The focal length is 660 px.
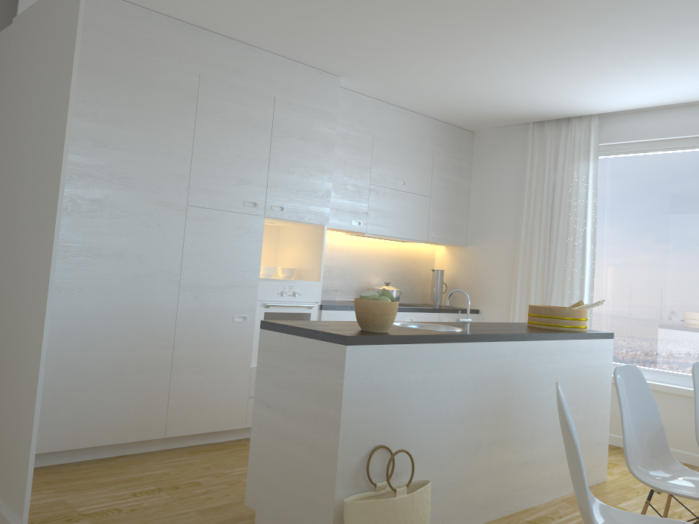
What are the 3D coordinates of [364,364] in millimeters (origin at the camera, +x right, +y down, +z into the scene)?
(64, 426, 2766)

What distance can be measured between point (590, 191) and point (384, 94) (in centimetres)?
193

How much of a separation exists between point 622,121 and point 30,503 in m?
4.96

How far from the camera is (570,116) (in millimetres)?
5629

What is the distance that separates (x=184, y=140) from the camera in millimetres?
4130

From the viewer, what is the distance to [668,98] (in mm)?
4899

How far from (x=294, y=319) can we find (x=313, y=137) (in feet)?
4.43

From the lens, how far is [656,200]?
5279 mm

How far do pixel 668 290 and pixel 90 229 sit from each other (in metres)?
4.25

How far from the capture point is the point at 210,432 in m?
4.47

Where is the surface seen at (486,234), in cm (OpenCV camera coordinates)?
(132, -27, 634)

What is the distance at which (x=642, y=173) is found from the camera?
5.37 m

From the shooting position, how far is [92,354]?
380 centimetres

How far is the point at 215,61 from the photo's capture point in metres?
4.25

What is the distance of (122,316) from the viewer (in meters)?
3.91

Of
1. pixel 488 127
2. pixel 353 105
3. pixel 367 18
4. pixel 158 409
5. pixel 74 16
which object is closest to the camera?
pixel 74 16

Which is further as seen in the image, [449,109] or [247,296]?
[449,109]

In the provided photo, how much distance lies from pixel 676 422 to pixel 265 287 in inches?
127

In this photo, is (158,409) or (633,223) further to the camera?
(633,223)

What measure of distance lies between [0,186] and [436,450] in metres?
2.50

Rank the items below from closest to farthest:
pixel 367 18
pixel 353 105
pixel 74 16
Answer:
pixel 74 16, pixel 367 18, pixel 353 105

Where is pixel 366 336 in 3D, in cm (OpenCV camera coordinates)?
(7, 31, 277)

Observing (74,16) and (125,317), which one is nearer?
(74,16)
